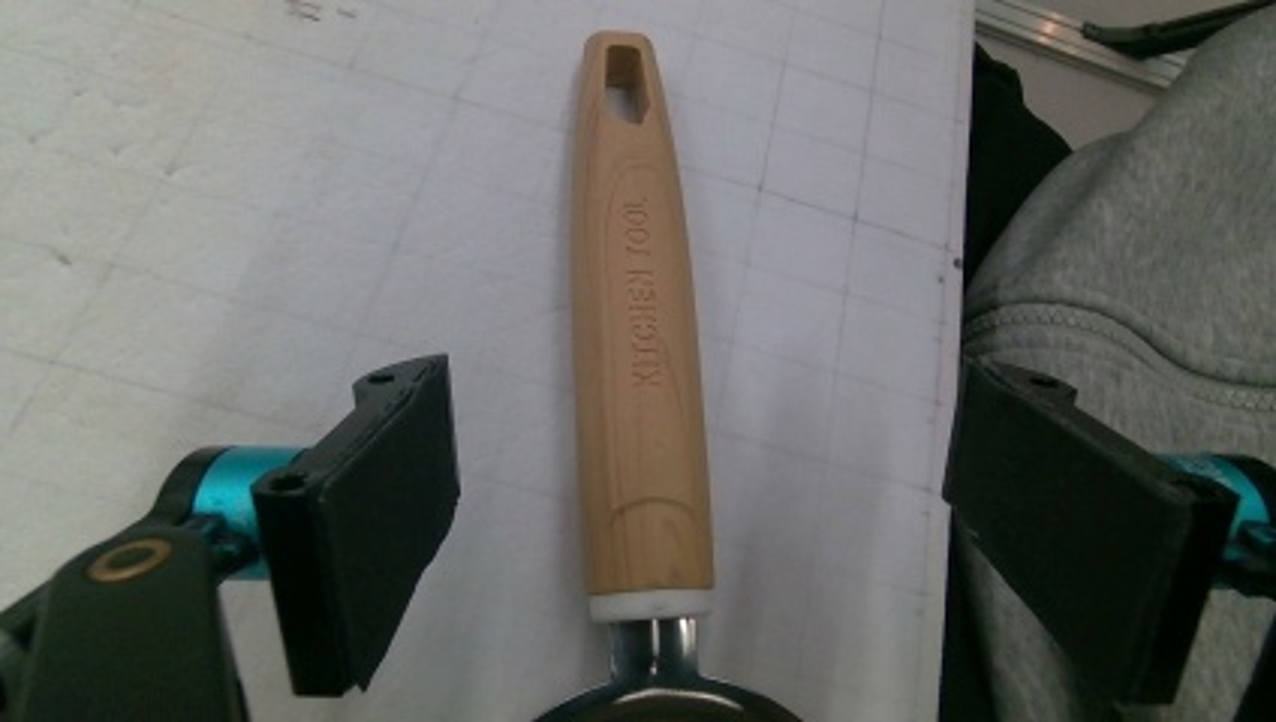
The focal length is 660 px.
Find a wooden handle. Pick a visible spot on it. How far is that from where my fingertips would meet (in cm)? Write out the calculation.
Where the fingertips would meet: at (693, 403), depth ≈ 11.4 cm
Wooden handle: at (639, 317), depth ≈ 11.7 cm
Ahead = object depth − fingertip depth = 11.7 − 11.4 = 0.3 cm
Right of the fingertips ≈ -0.9 cm
Down from the fingertips ≈ -1.5 cm
Straight-line distance = √(ahead² + right² + down²) = √(0.3² + (-0.9)² + (-1.5)²) = 1.8 cm
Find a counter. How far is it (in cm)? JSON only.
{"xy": [194, 182], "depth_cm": 13.1}
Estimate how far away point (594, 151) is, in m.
0.133
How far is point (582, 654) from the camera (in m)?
0.114
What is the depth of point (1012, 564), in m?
0.084
